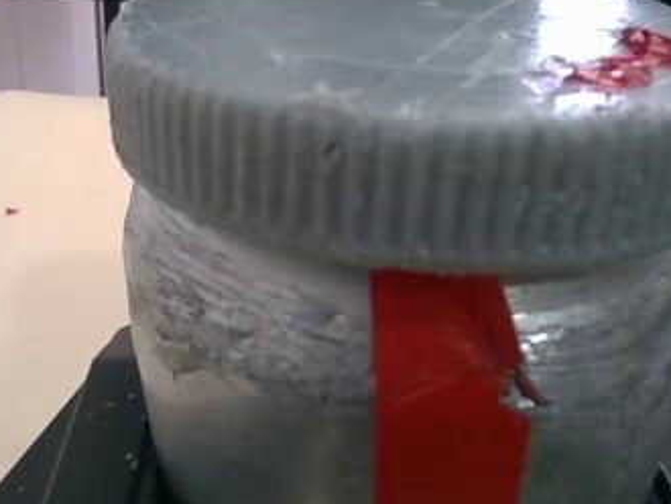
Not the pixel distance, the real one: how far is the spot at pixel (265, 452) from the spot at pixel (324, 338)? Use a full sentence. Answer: The distance from the spot at pixel (265, 452) to the spot at pixel (324, 338) is 1.0 centimeters.
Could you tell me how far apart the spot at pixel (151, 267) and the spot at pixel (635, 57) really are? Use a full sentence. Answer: The direct distance between the spot at pixel (151, 267) and the spot at pixel (635, 57) works out to 4.0 centimeters.
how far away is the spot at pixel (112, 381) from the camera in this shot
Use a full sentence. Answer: Along the camera's viewing axis, the spot at pixel (112, 381) is 7.3 centimeters out.
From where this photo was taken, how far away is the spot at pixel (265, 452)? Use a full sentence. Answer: From where the picture was taken, the spot at pixel (265, 452) is about 5.7 centimeters away.
